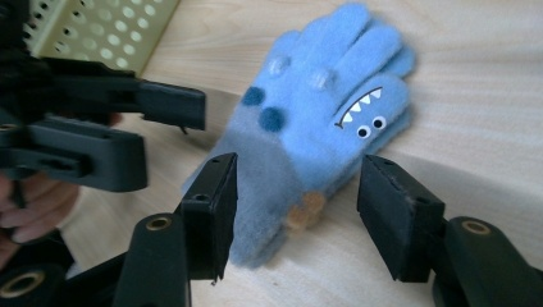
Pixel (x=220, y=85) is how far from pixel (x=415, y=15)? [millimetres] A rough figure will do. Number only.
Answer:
131
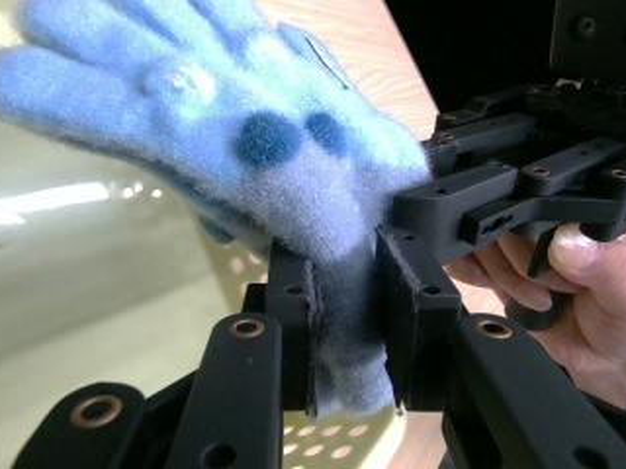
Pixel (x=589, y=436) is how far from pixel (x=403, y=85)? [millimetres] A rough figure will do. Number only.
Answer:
605
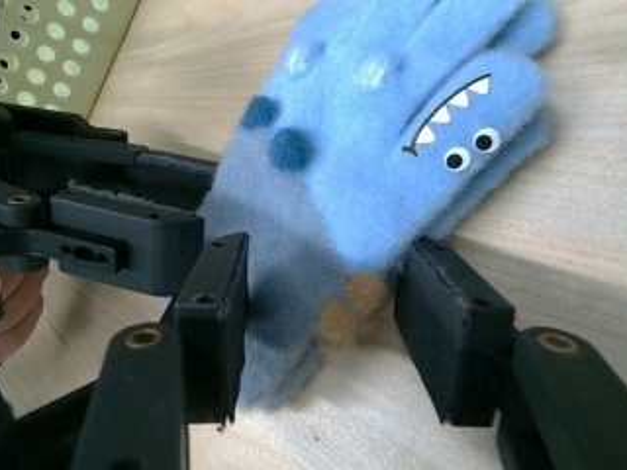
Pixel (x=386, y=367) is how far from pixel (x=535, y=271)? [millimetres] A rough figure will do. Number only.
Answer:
41
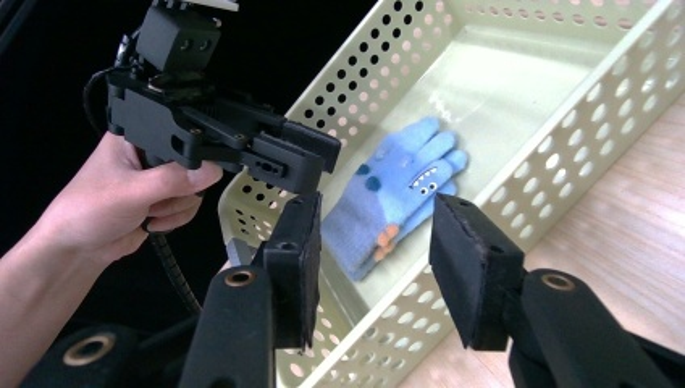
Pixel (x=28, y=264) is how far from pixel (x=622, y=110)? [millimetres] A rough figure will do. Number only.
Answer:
376
